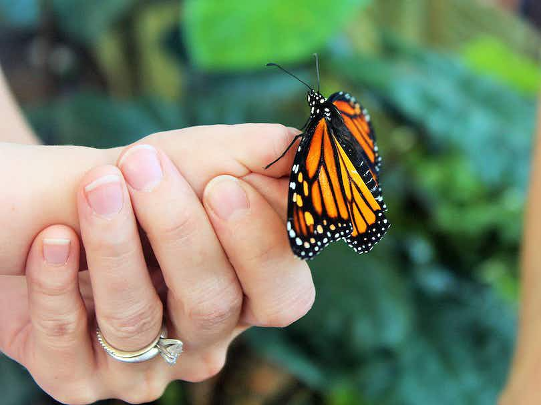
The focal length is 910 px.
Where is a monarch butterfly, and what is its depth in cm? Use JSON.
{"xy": [335, 178], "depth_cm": 25.6}
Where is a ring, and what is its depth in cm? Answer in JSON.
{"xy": [146, 351], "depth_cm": 30.9}
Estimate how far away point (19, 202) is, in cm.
27.6
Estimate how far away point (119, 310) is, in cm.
29.3
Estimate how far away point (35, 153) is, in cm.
28.1
